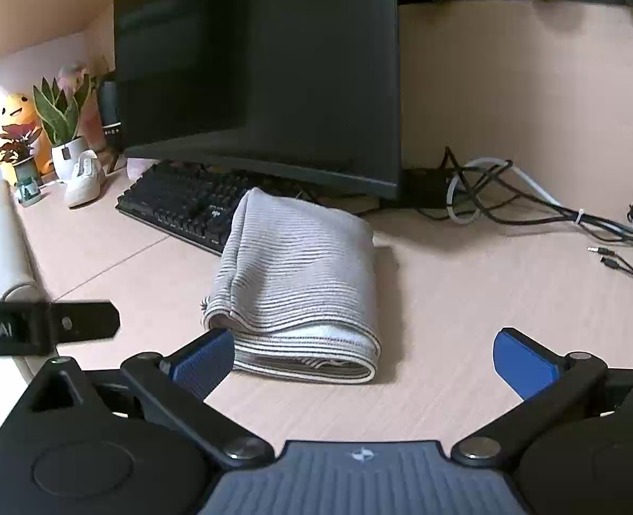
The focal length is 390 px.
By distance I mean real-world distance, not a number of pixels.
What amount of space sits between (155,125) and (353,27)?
497 millimetres

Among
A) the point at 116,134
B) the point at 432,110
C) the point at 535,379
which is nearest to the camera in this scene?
the point at 535,379

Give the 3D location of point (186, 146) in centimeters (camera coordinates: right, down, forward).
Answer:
(-22.9, -18.7, 65.4)

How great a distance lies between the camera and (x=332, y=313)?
0.309 metres

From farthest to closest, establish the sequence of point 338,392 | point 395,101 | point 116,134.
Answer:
point 116,134, point 395,101, point 338,392

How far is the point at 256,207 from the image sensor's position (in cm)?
40.0

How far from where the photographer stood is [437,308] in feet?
1.238

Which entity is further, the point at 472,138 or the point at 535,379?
the point at 472,138

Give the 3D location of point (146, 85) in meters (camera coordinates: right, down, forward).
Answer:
(-0.338, -0.322, 0.679)

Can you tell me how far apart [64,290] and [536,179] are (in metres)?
0.701

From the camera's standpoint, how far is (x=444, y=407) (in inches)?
10.91

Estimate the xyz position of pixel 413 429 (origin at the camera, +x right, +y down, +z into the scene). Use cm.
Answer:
(6.7, 12.5, 26.6)

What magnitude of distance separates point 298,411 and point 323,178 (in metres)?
0.264

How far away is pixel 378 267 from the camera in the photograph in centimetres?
45.6

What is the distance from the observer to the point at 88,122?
1.180 meters

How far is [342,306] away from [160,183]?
0.545m

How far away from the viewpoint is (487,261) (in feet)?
1.407

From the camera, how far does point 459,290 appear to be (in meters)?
0.395

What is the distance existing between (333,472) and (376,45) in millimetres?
374

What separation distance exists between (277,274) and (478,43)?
396 millimetres

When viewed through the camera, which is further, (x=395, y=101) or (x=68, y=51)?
(x=68, y=51)

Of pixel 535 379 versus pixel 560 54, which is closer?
pixel 535 379

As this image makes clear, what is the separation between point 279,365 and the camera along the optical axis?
1.077ft
